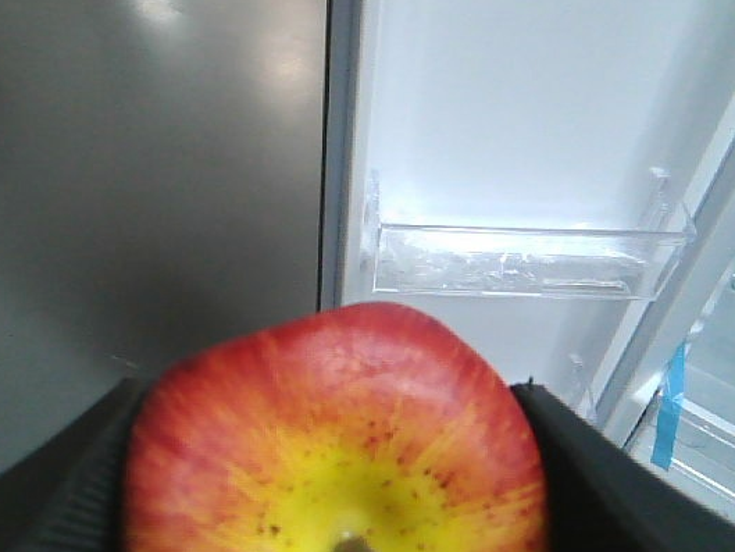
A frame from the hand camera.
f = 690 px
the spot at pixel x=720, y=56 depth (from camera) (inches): 21.5
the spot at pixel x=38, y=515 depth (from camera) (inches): 2.9
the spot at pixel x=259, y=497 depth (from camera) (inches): 3.6
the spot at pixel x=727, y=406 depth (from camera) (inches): 40.6
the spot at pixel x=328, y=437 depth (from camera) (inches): 3.7
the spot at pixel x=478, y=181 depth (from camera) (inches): 25.0
